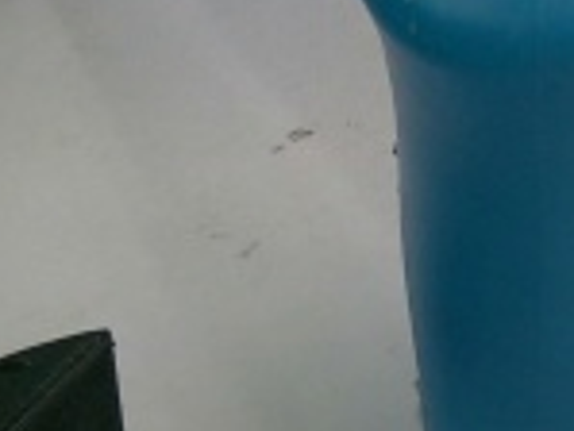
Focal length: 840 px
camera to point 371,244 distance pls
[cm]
Looks like 27 centimeters.
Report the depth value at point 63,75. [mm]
376 millimeters or so.
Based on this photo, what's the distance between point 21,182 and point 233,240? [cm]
They're about 9 centimeters apart.
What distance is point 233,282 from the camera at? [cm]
The camera is 27 centimeters from point 233,282.
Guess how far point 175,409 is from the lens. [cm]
Estimated at 23 centimeters.
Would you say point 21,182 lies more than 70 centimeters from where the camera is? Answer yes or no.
No.
